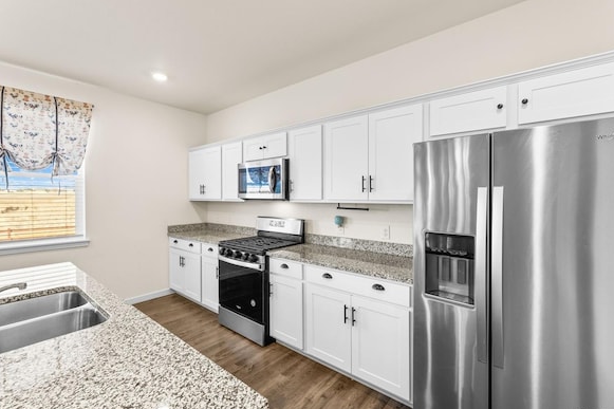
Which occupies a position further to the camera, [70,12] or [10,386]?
[70,12]

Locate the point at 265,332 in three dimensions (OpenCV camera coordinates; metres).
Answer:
(-0.40, 1.23, 2.80)

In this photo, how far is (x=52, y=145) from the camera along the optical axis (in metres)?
3.08

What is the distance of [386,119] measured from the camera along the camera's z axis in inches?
90.2

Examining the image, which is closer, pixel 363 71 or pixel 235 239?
pixel 363 71

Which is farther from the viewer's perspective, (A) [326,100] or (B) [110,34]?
(A) [326,100]

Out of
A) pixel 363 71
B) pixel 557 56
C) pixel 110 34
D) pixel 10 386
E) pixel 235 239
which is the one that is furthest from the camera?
pixel 235 239

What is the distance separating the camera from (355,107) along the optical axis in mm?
2889

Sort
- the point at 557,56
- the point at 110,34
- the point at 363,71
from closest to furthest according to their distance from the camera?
the point at 557,56
the point at 110,34
the point at 363,71

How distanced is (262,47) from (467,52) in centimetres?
169

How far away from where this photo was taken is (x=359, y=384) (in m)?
2.27

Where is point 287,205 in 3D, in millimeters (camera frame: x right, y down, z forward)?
(-233, 10, 3490)

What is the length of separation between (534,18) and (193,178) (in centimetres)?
411

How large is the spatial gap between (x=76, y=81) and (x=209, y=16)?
2.25 metres

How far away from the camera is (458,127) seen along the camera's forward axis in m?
1.95

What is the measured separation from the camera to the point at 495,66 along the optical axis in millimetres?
2144

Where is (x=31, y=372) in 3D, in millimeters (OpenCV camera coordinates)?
(-875, 532, 911)

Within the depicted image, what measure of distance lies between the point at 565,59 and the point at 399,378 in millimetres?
2381

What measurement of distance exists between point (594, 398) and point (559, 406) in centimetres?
14

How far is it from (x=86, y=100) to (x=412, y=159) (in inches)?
146

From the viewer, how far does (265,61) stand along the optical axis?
2828mm

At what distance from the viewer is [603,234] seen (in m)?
1.26

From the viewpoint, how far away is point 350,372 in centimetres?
226
